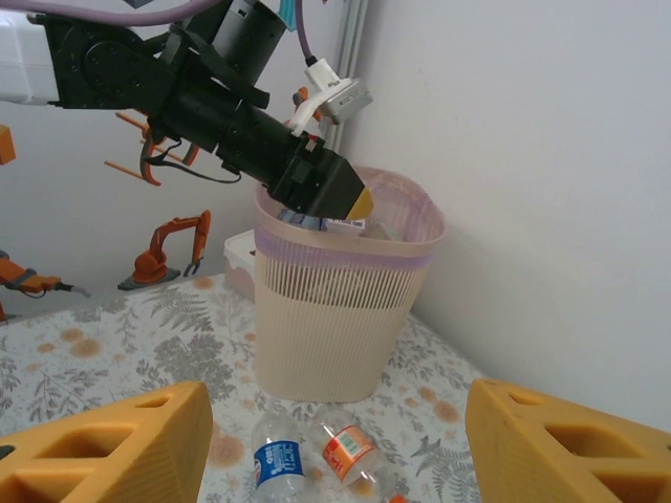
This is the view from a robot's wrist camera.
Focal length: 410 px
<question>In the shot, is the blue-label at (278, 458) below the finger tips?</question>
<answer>Yes.</answer>
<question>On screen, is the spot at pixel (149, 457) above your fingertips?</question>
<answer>No.</answer>
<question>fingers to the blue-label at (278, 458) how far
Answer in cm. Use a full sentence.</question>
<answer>The distance separating the blue-label at (278, 458) from the fingertips is 44.0cm.</answer>
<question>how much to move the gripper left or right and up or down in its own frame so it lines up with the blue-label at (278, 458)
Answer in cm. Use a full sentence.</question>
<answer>The in-plane displacement from the gripper axis to the blue-label at (278, 458) amounts to 6.8cm left and 35.4cm down.</answer>
